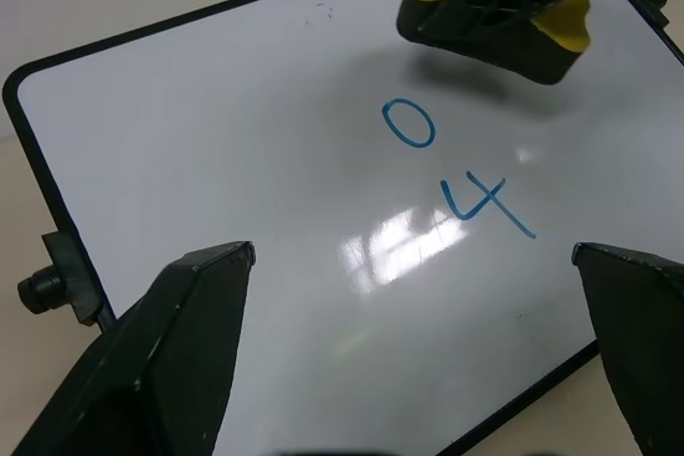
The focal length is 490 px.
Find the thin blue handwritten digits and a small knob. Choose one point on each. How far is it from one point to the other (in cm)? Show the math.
Thin blue handwritten digits: at (490, 194), depth ≈ 20.1 cm
Small knob: at (41, 285), depth ≈ 15.8 cm
Difference in the image plane ≈ 15.8 cm
Depth difference = 20.1 - 15.8 = 4.3 cm
Straight-line distance = √(difference in the image plane² + depth difference²) = √(15.8² + 4.3²) = 16.4 cm
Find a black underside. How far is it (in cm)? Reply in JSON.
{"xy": [540, 61], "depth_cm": 17.4}
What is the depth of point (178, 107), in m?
0.193
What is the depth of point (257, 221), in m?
0.181
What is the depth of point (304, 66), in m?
0.210
